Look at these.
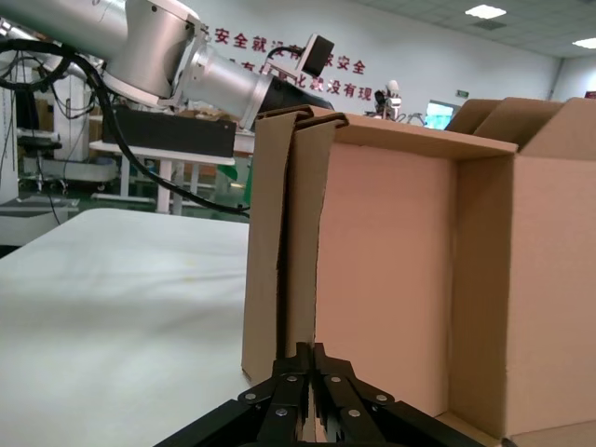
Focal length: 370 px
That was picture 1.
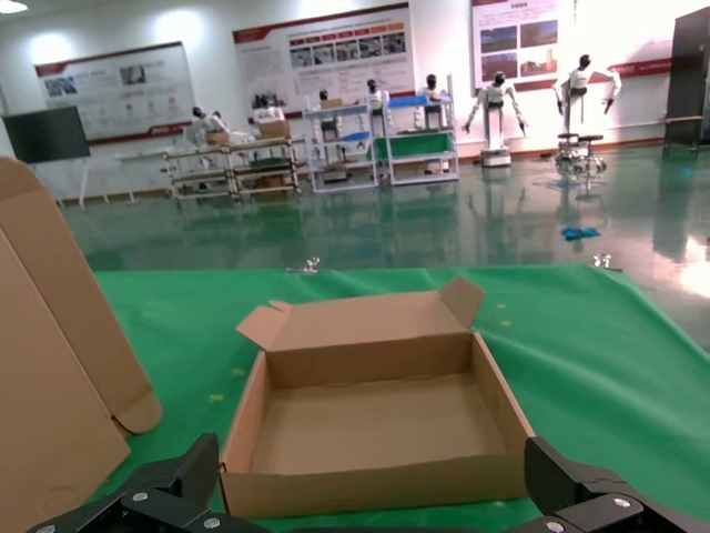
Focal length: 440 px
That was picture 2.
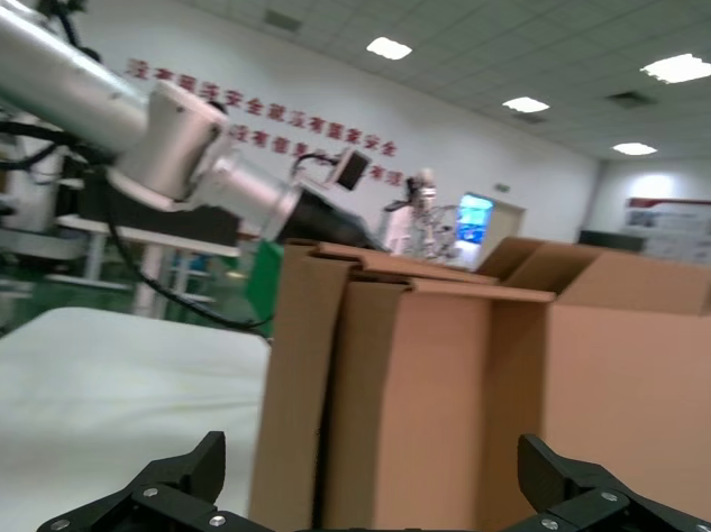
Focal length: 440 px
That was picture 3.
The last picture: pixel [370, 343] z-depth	8 in
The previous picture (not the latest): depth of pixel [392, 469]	12 in
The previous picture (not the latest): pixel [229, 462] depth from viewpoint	13 in
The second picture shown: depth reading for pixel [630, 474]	14 in
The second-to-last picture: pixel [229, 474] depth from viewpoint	12 in
